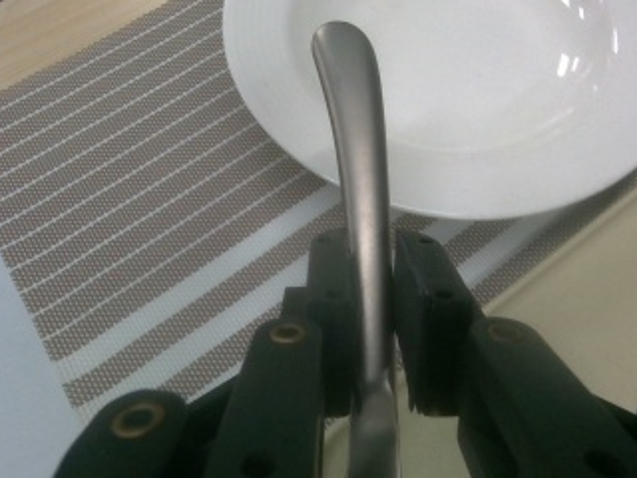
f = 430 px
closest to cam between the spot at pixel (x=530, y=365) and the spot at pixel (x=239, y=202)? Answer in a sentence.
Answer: The spot at pixel (x=530, y=365) sits closer.
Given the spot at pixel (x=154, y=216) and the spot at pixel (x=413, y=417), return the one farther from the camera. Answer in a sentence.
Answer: The spot at pixel (x=154, y=216) is the more distant one.
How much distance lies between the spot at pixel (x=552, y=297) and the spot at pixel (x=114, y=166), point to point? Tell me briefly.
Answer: Close to 21.1 cm.
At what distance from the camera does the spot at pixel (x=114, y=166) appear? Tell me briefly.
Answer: About 21.5 cm.
